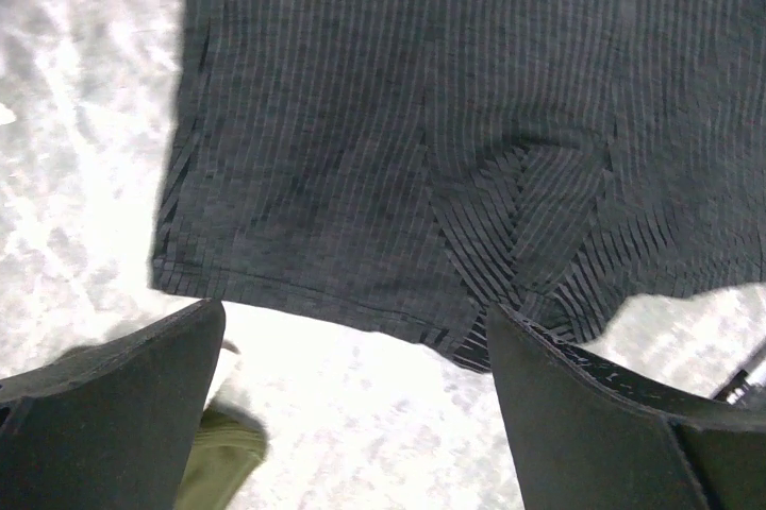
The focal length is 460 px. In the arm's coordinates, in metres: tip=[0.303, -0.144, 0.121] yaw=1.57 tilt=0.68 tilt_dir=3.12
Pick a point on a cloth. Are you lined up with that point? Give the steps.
Cloth: at (453, 156)
Where the gripper would land if it went straight down: (358, 250)
Offset right in the image: about 0.049 m
Offset up in the image: about 0.051 m
Image right, in the arm's axes = (cos(yaw), sin(yaw)) = (cos(1.57), sin(1.57)) = (0.001, 1.000)
Image up, in the arm's axes = (-sin(yaw), cos(yaw)) = (-1.000, 0.001)
Move = offset right * image right + offset up * image up = 0.049 * (0.001, 1.000) + 0.051 * (-1.000, 0.001) = (-0.051, 0.049) m
Target = tip + move = (0.303, -0.144) + (-0.051, 0.049) = (0.252, -0.095) m
Distance to move = sqrt((-0.051)^2 + 0.049^2) = 0.071 m
Lined up (within 0.02 m)? 0.071 >= 0.02, so no
